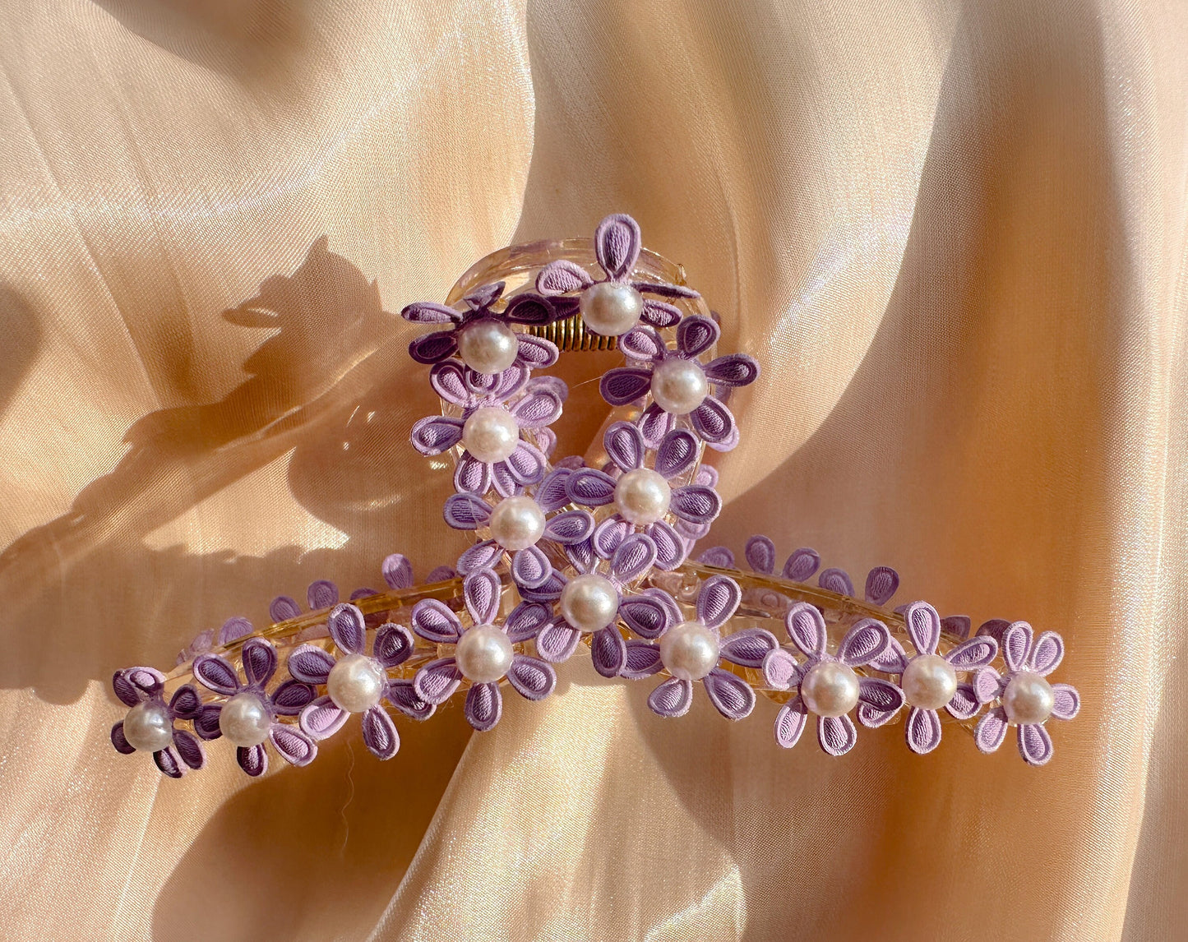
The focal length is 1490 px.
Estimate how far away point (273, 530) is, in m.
0.204
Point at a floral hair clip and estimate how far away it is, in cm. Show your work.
Position in the image: (589, 557)
Opposite edges: (119, 671), (1060, 643)
Span in the image = √((1060 − 119)² + (671 − 643)²) = 941 px
Actual span ≈ 11.3 cm
Depth = focal length × actual span / span in the image = 1490 × 11.3 / 941 = 17.9 cm
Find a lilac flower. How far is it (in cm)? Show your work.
Position in the image: (481, 651)
Opposite edges: (462, 584), (501, 714)
Span in the image = √((501 − 462)² + (714 − 584)²) = 136 px
Actual span ≈ 1.6 cm
Depth = focal length × actual span / span in the image = 1490 × 1.6 / 136 = 17.5 cm
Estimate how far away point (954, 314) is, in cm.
20.2
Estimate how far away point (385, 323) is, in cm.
20.0
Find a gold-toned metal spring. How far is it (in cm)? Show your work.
Position in the image: (573, 335)
Opposite edges: (530, 327), (618, 344)
Span in the image = √((618 − 530)² + (344 − 327)²) = 90 px
Actual span ≈ 1.1 cm
Depth = focal length × actual span / span in the image = 1490 × 1.1 / 90 = 18.2 cm
